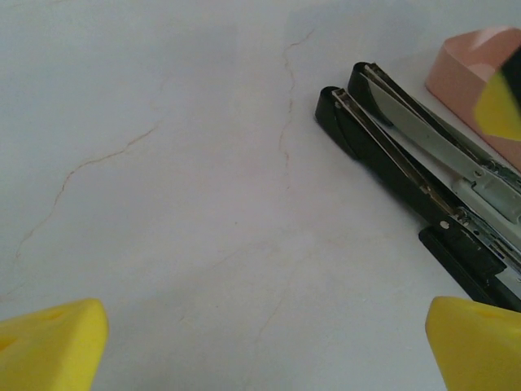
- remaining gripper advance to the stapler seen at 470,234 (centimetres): 11
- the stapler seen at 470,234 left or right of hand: right
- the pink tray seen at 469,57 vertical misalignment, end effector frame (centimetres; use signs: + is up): 6
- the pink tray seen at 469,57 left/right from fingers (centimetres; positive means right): 22
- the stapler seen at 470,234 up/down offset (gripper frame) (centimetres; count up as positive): -4
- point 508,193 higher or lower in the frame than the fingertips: higher
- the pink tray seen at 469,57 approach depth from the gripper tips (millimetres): 307
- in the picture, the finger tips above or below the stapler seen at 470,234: below
